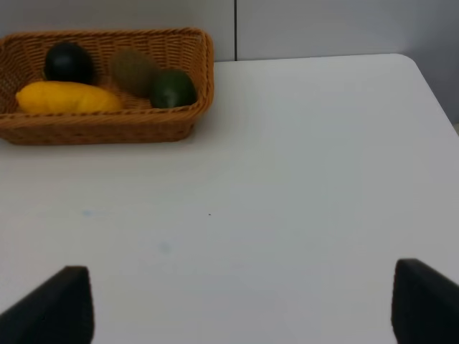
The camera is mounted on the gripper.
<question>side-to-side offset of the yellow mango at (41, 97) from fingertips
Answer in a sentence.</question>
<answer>The sideways correction needed to align the end effector with the yellow mango at (41, 97) is 0.212 m left.</answer>
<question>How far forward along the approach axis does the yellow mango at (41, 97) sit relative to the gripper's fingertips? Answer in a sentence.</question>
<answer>The forward offset of the yellow mango at (41, 97) from the gripper's fingertips along the gripper's axis is 0.385 m.</answer>
